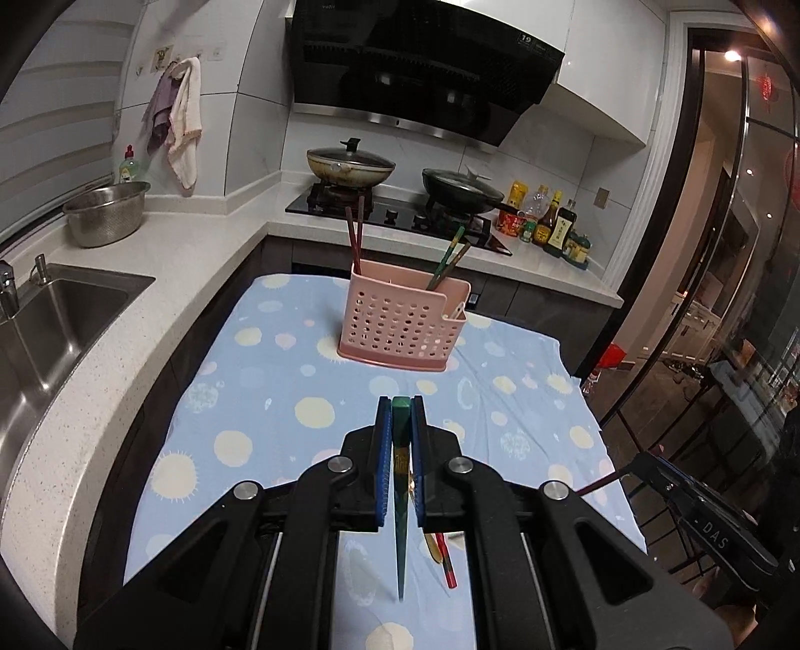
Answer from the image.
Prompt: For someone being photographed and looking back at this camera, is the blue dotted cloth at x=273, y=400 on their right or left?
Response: Right.

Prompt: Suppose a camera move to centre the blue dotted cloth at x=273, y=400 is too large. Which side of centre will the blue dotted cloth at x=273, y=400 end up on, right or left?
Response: Right.

